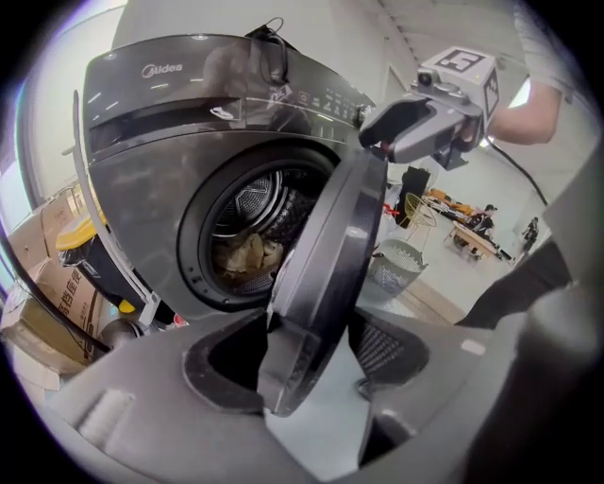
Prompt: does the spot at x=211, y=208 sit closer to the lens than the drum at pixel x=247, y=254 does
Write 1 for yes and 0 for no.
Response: 1

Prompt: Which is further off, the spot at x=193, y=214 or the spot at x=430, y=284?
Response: The more distant is the spot at x=430, y=284.

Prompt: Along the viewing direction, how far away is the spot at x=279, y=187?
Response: It's 0.725 m away.

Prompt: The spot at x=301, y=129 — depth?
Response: Approximately 0.188 m.

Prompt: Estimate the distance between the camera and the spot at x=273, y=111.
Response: I'd estimate 0.149 m.

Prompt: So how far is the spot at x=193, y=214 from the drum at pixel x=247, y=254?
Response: Roughly 0.405 m.

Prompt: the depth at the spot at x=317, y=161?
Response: The spot at x=317, y=161 sits about 0.253 m away.

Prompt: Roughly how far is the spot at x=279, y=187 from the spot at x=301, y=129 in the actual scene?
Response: Looks like 0.563 m.

